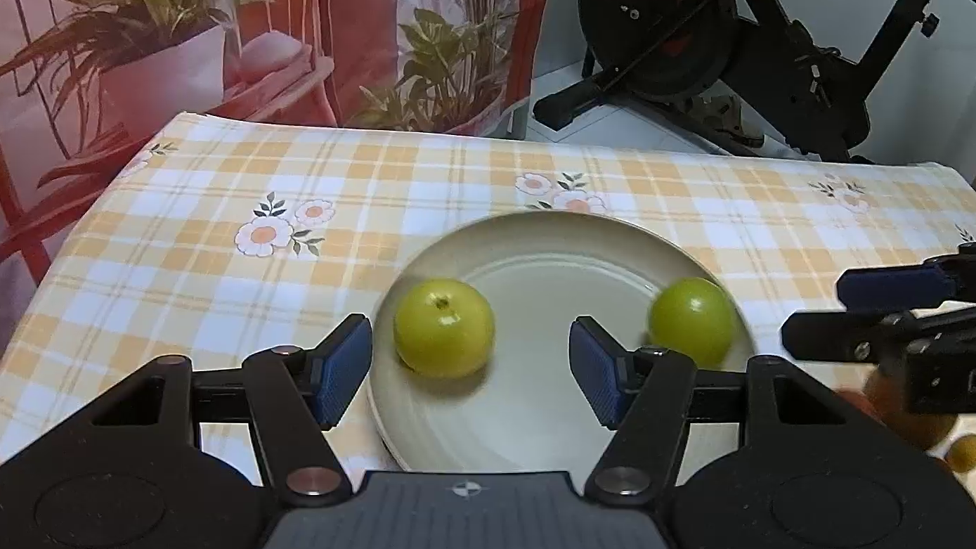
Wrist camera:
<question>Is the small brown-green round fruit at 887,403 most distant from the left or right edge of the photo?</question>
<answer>left</answer>
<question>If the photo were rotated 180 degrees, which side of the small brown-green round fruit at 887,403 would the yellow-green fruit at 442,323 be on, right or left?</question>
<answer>right</answer>
